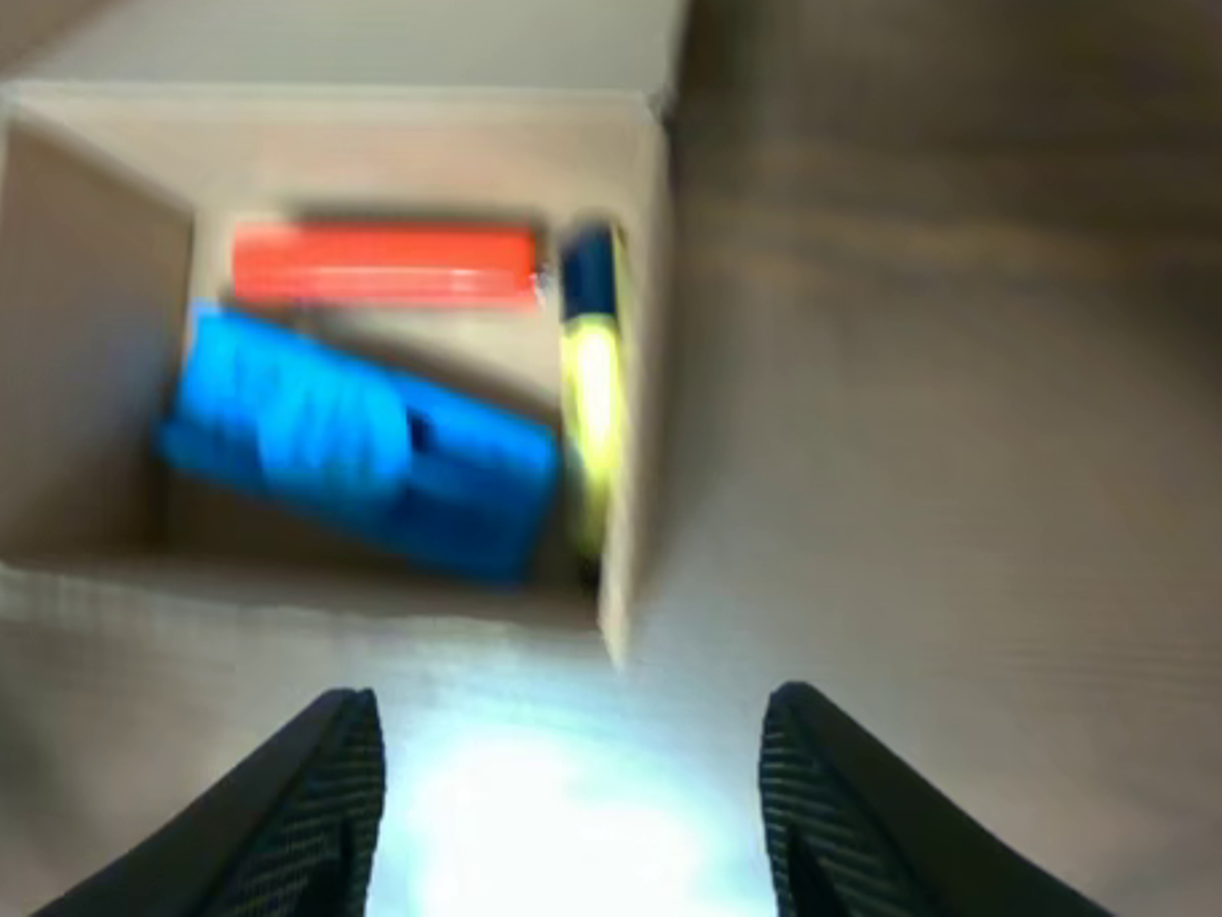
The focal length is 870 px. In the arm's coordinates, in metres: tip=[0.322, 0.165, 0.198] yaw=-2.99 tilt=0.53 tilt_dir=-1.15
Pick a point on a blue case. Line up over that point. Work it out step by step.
Blue case: at (338, 437)
Where the gripper would land: (667, 584)
Gap right in the image ≈ -0.109 m
Gap up in the image ≈ 0.049 m
Image right, in the arm's axes = (cos(yaw), sin(yaw)) = (cos(-2.99), sin(-2.99)) = (-0.989, -0.151)
Image up, in the arm's axes = (-sin(yaw), cos(yaw)) = (0.151, -0.989)
Move = gap right · image right + gap up · image up = -0.109 · (-0.989, -0.151) + 0.049 · (0.151, -0.989) = (0.115, -0.032) m
Target = tip + move = (0.322, 0.165) + (0.115, -0.032) = (0.437, 0.133) m
Length of the move = √(0.115² + (-0.032)²) = 0.119 m
Lined up to begin with (within 0.02 m)? 0.119 ≥ 0.02, so no
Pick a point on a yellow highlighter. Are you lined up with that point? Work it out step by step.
Yellow highlighter: at (592, 252)
Where the gripper would land: (667, 584)
Gap right in the image ≈ -0.023 m
Gap up in the image ≈ 0.112 m
Image right, in the arm's axes = (cos(yaw), sin(yaw)) = (cos(-2.99), sin(-2.99)) = (-0.989, -0.151)
Image up, in the arm's axes = (-sin(yaw), cos(yaw)) = (0.151, -0.989)
Move = gap right · image right + gap up · image up = -0.023 · (-0.989, -0.151) + 0.112 · (0.151, -0.989) = (0.040, -0.107) m
Target = tip + move = (0.322, 0.165) + (0.040, -0.107) = (0.362, 0.058) m
Length of the move = √(0.040² + (-0.107)²) = 0.114 m
Lined up (within 0.02 m)? 0.114 ≥ 0.02, so no
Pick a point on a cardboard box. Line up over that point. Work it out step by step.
Cardboard box: at (231, 86)
Where the gripper would land: (667, 584)
Gap right in the image ≈ -0.110 m
Gap up in the image ≈ 0.138 m
Image right, in the arm's axes = (cos(yaw), sin(yaw)) = (cos(-2.99), sin(-2.99)) = (-0.989, -0.151)
Image up, in the arm's axes = (-sin(yaw), cos(yaw)) = (0.151, -0.989)
Move = gap right · image right + gap up · image up = -0.110 · (-0.989, -0.151) + 0.138 · (0.151, -0.989) = (0.130, -0.120) m
Target = tip + move = (0.322, 0.165) + (0.130, -0.120) = (0.452, 0.045) m
Length of the move = √(0.130² + (-0.120)²) = 0.177 m
Lined up to begin with (within 0.02 m)? 0.177 ≥ 0.02, so no
